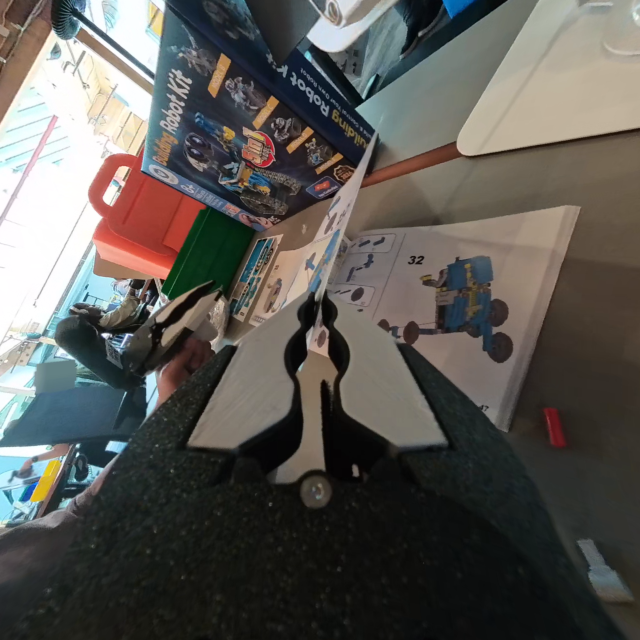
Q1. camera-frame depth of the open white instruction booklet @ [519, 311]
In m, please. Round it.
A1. ~0.15 m

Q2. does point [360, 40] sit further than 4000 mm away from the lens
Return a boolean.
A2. false

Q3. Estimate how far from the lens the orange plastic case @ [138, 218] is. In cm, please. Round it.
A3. ~66 cm

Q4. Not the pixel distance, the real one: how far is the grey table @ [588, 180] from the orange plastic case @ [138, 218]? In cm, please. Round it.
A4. ~80 cm

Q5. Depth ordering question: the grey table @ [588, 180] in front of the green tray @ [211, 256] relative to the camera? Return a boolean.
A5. true

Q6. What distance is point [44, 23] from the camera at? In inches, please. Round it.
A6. ~133 in

